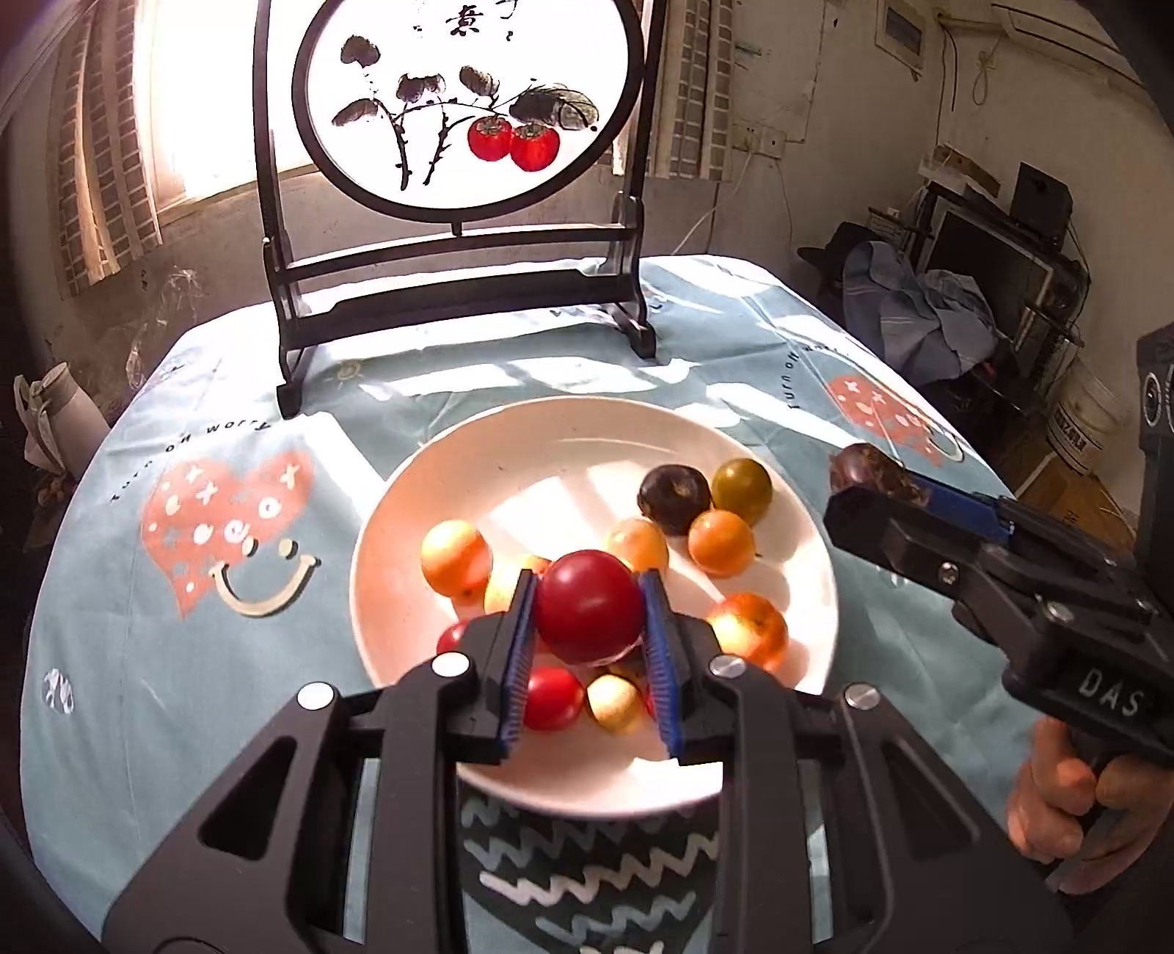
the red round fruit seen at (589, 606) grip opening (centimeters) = 2.7
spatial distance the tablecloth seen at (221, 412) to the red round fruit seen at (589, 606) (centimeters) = 41.6
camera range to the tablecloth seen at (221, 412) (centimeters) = 32.0
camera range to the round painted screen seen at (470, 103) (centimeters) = 27.9
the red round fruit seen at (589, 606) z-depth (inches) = 4.2
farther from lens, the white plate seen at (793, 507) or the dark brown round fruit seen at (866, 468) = white plate
